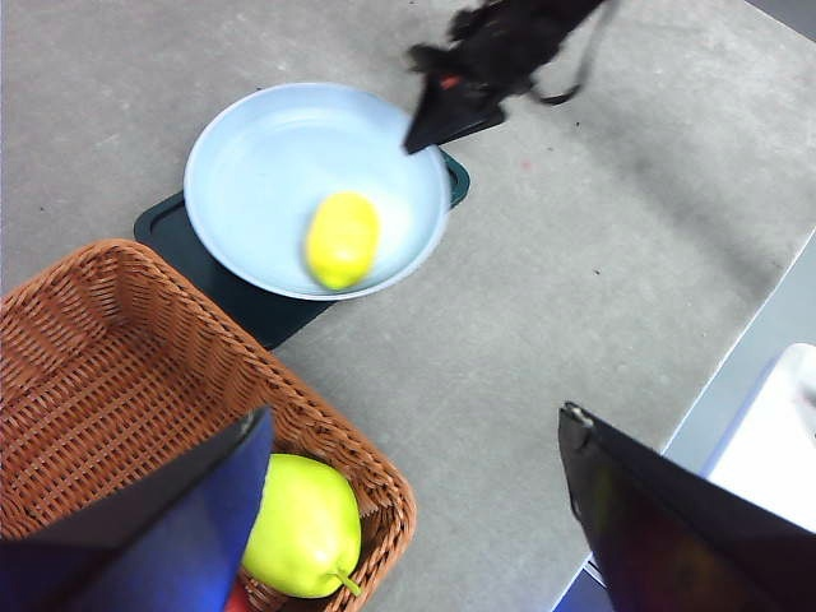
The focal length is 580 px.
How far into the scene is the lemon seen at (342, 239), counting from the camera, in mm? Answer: roughly 443 mm
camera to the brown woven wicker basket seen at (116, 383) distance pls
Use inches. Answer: roughly 16.1 in
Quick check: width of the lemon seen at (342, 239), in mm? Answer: roughly 57 mm
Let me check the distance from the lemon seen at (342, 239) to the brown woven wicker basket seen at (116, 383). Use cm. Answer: roughly 18.9 cm
